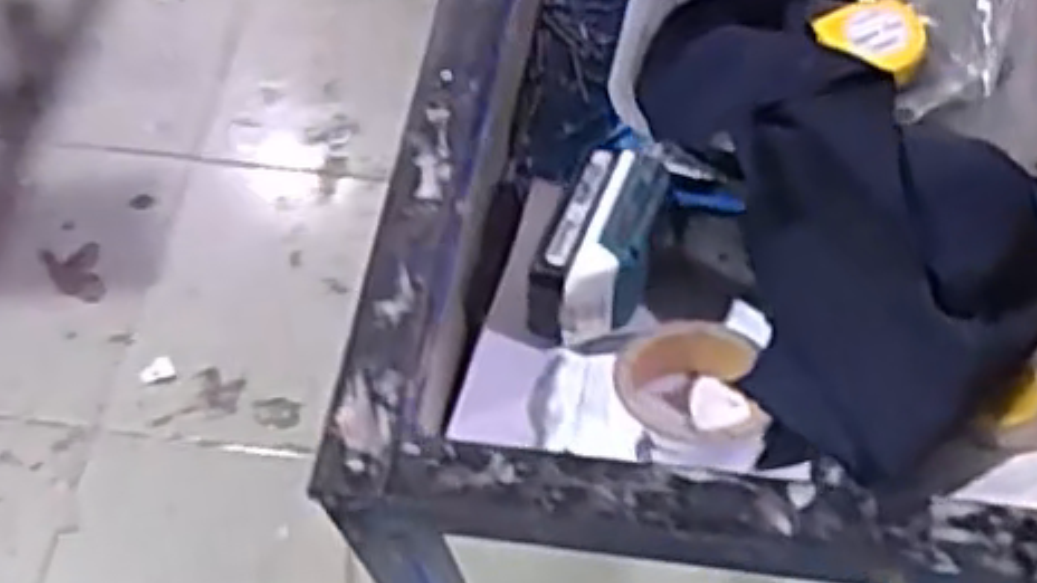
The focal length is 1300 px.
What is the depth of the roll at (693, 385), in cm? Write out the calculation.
Endpoints: (615, 366), (755, 366)
Real size ≈ 8.3 cm
Size in pixels = 755 − 615 = 140 px
Depth = focal length × real size / size in pixels = 1300 × 8.3 / 140 = 77.1 cm
